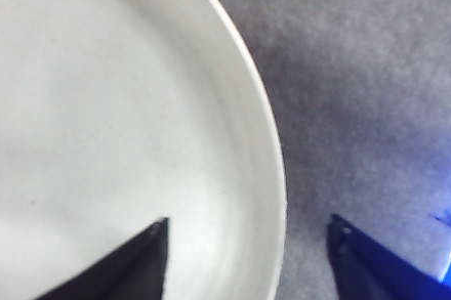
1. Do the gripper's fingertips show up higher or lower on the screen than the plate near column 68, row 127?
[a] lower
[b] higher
a
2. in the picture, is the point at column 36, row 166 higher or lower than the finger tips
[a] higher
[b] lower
a
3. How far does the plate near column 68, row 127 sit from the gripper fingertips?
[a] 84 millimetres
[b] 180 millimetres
a
